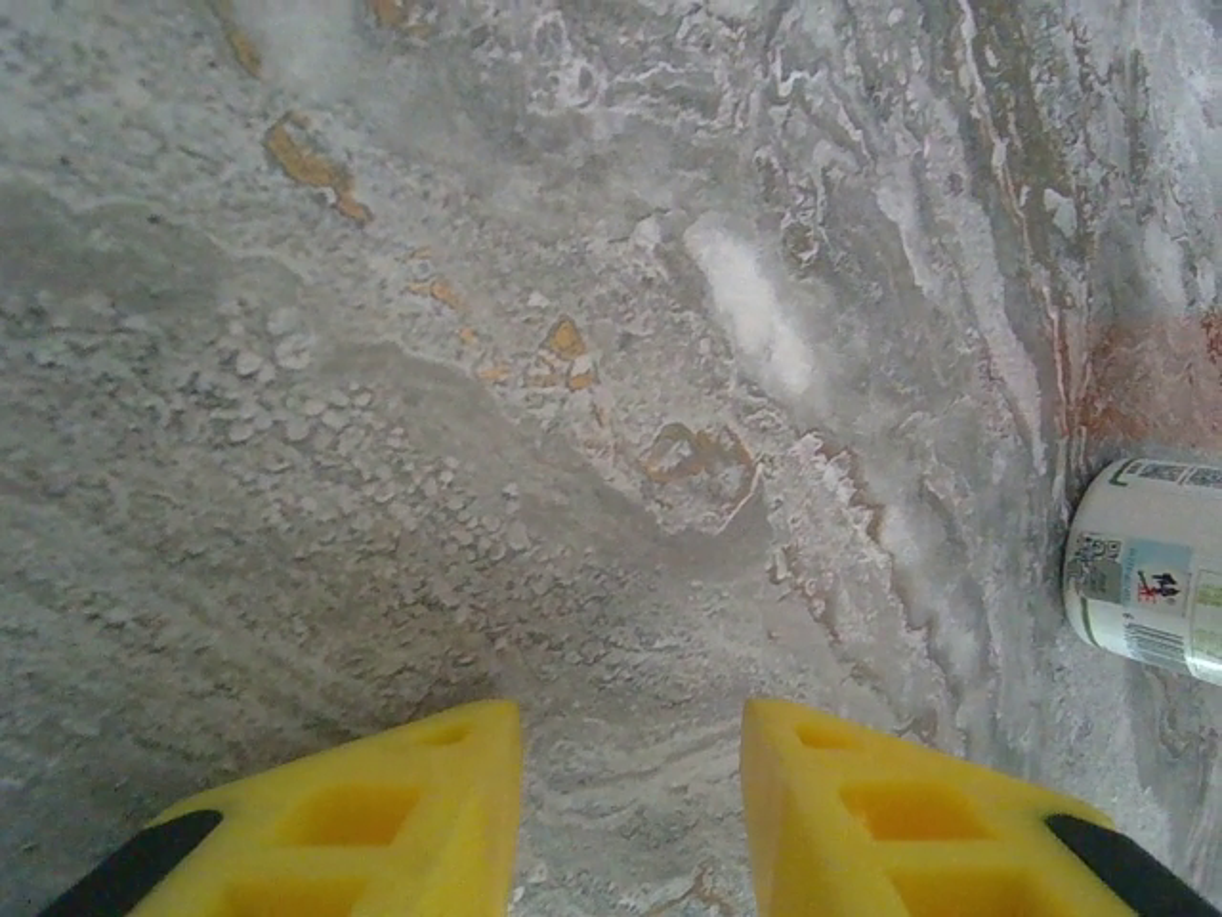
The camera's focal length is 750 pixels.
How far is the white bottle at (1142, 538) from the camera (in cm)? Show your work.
True size ≈ 4.7 cm
Edge pixels: (1142, 461), (1142, 660)
Size in the image = 660 - 461 = 199 px
Distance = focal length · true size / size in the image = 750 · 4.7 / 199 = 17.7 cm
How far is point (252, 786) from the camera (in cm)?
6.8
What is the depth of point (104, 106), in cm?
6.4
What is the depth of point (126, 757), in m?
0.07
